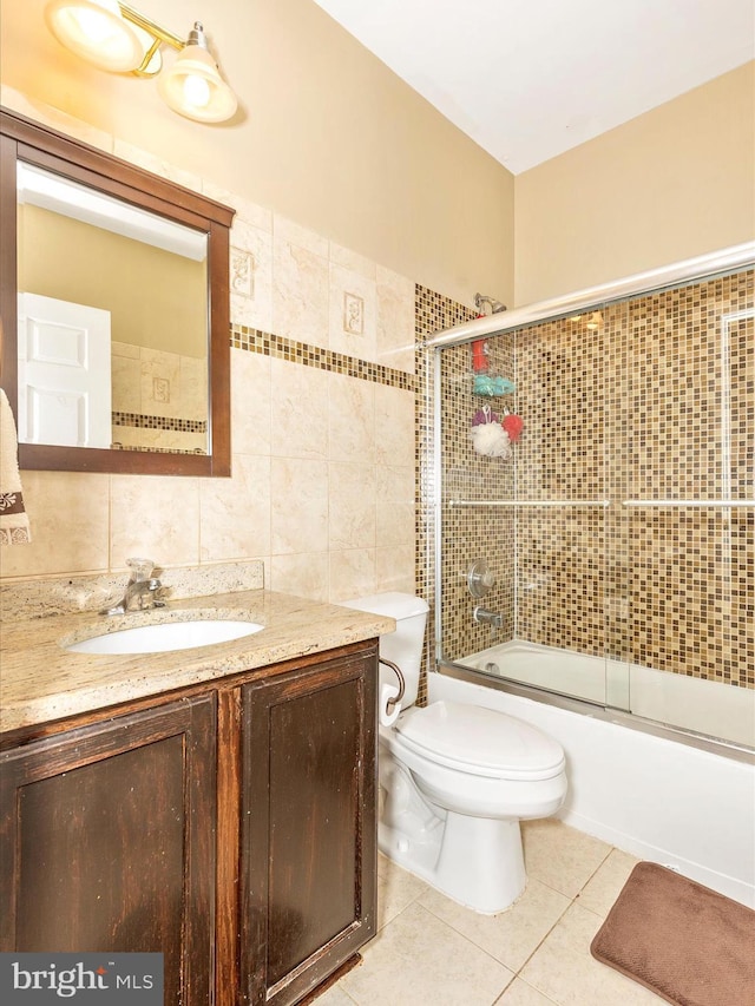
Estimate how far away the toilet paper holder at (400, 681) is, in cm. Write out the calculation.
Edge pixels: (381, 657), (390, 713)
Real span ≈ 15.0 cm
Apparent span = √((390 - 381)² + (713 - 657)²) = 57 px
Focal length ≈ 520 px
Depth = focal length × real span / apparent span = 520 × 15.0 / 57 = 136.8 cm
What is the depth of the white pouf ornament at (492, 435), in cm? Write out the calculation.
Edge pixels: (489, 406), (489, 459)
Real span ≈ 24.4 cm
Apparent span = 459 - 406 = 53 px
Depth = focal length × real span / apparent span = 520 × 24.4 / 53 = 239.4 cm
